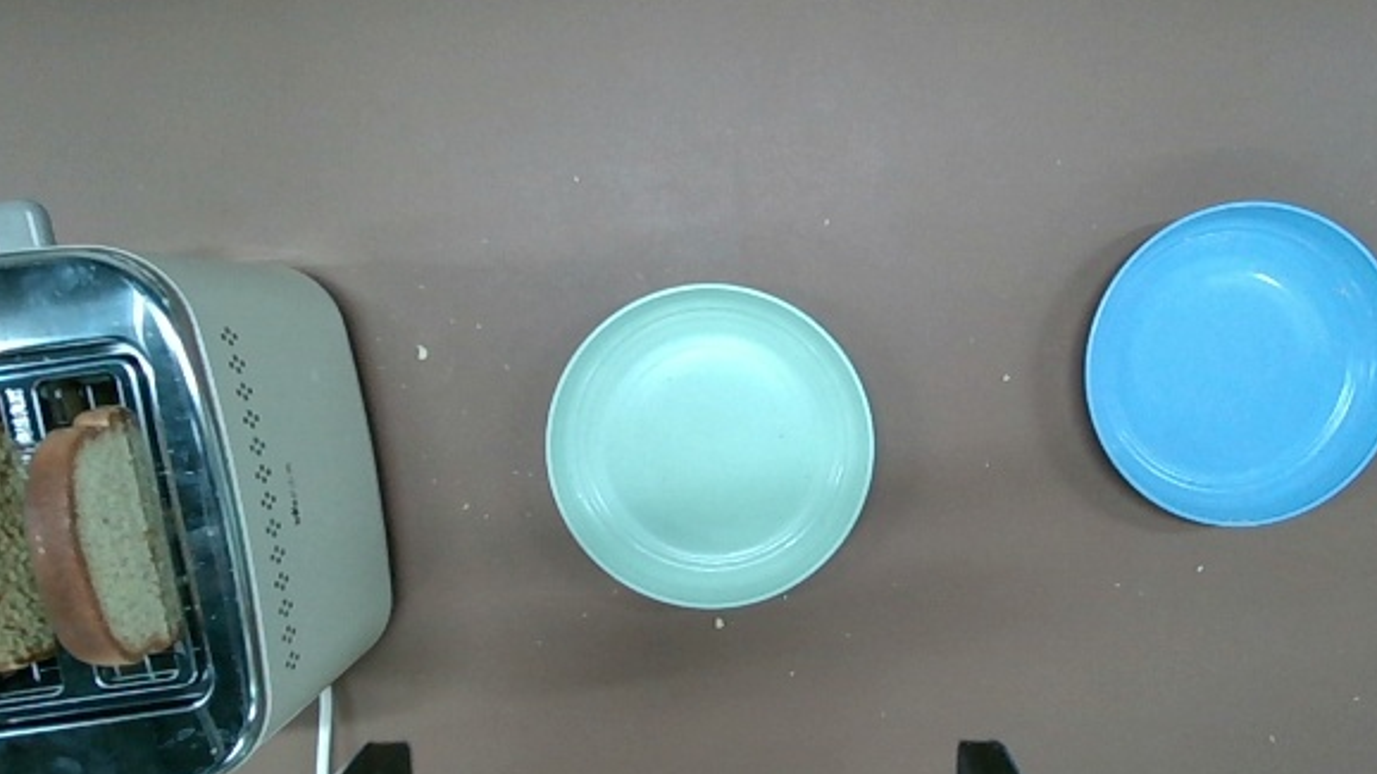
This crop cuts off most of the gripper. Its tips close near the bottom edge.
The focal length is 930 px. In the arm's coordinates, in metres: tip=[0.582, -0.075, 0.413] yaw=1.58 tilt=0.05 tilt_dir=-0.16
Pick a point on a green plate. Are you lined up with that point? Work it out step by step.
Green plate: pixel (708, 420)
Where the gripper would land: (735, 424)
Error right in the image: about -0.016 m
Error up in the image: about 0.003 m
Image right, in the arm's axes = (cos(yaw), sin(yaw)) = (cos(1.58), sin(1.58)) = (-0.009, 1.000)
Image up, in the arm's axes = (-sin(yaw), cos(yaw)) = (-1.000, -0.009)
Move = error right * image right + error up * image up = -0.016 * (-0.009, 1.000) + 0.003 * (-1.000, -0.009) = (-0.003, -0.016) m
Goal = tip + move = (0.582, -0.075) + (-0.003, -0.016) = (0.579, -0.091) m
Distance to move = sqrt((-0.003)^2 + (-0.016)^2) = 0.016 m
Lined up (within 0.02 m)? 0.016 < 0.02, so yes
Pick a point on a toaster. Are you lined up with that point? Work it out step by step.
Toaster: pixel (227, 356)
Where the gripper would land: (735, 424)
Error right in the image: about -0.231 m
Error up in the image: about 0.058 m
Image right, in the arm's axes = (cos(yaw), sin(yaw)) = (cos(1.58), sin(1.58)) = (-0.009, 1.000)
Image up, in the arm's axes = (-sin(yaw), cos(yaw)) = (-1.000, -0.009)
Move = error right * image right + error up * image up = -0.231 * (-0.009, 1.000) + 0.058 * (-1.000, -0.009) = (-0.056, -0.232) m
Goal = tip + move = (0.582, -0.075) + (-0.056, -0.232) = (0.526, -0.307) m
Distance to move = sqrt((-0.056)^2 + (-0.232)^2) = 0.239 m
Lined up (within 0.02 m)? 0.239 >= 0.02, so no
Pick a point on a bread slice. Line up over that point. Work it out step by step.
Bread slice: pixel (96, 520)
Where the gripper would land: (735, 424)
Error right in the image: about -0.255 m
Error up in the image: about -0.004 m
Image right, in the arm's axes = (cos(yaw), sin(yaw)) = (cos(1.58), sin(1.58)) = (-0.009, 1.000)
Image up, in the arm's axes = (-sin(yaw), cos(yaw)) = (-1.000, -0.009)
Move = error right * image right + error up * image up = -0.255 * (-0.009, 1.000) + (-0.004) * (-1.000, -0.009) = (0.006, -0.255) m
Goal = tip + move = (0.582, -0.075) + (0.006, -0.255) = (0.588, -0.330) m
Distance to move = sqrt(0.006^2 + (-0.255)^2) = 0.255 m
Lined up before the move (within 0.02 m)? 0.255 >= 0.02, so no
